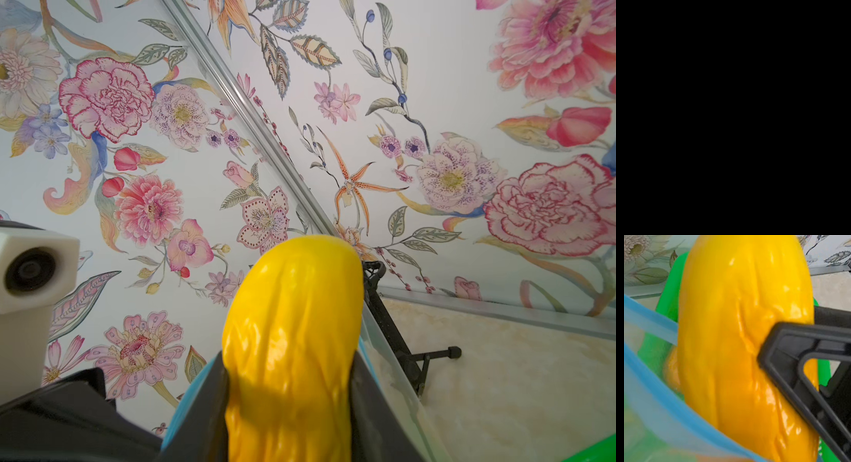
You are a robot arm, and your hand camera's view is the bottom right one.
Question: Could you estimate how far the point at (798, 327) is from the camera (millimeters)? Reply in plain English.
Answer: The depth is 106 mm.

Question: What's the camera's distance to the point at (797, 257) (millimeters)? Reply in plain English.
Answer: The point at (797, 257) sits about 114 mm away.

Question: Camera-to-point at (789, 390) range (millimeters)? Reply in plain English.
Answer: About 109 mm.

Question: Tell me if the point at (695, 449) is nearer to the camera than 90 mm. (yes/no)
Answer: no

Question: Under 190 mm from the camera, the point at (795, 279)? (yes/no)
Answer: yes

Question: distance camera the point at (707, 384)
I need it in millimeters. Reply in plain English.
Answer: It's 116 mm away.

